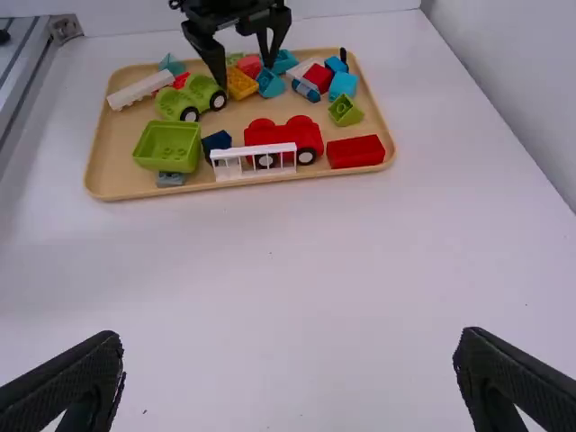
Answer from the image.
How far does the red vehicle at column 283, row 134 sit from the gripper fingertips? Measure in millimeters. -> 362
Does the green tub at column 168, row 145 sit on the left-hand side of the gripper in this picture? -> yes
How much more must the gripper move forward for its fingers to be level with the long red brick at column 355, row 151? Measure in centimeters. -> 34
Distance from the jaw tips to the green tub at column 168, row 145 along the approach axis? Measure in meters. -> 0.35
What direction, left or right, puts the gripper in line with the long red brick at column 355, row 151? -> right
